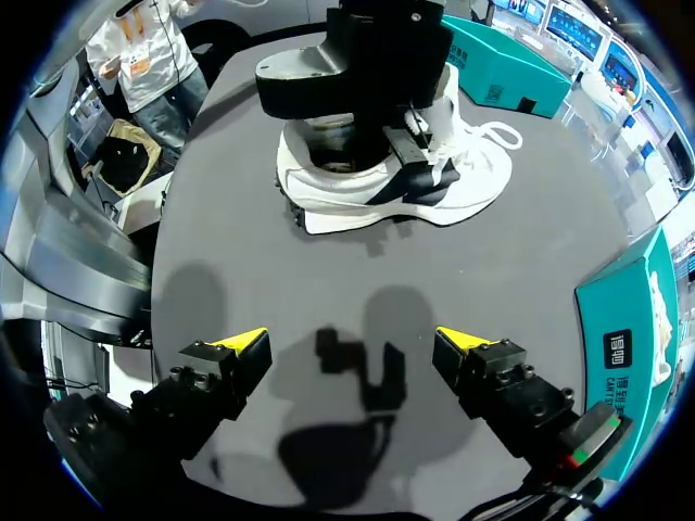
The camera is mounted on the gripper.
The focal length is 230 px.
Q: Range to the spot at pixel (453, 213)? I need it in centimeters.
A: 25.3
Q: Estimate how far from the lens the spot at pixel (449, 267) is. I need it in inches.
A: 9.6
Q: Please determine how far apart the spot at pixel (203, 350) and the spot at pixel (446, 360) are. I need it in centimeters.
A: 10.0
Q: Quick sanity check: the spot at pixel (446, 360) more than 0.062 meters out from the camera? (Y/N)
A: Y
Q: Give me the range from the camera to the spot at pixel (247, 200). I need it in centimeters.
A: 28.5
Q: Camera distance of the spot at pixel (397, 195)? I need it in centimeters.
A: 22.2
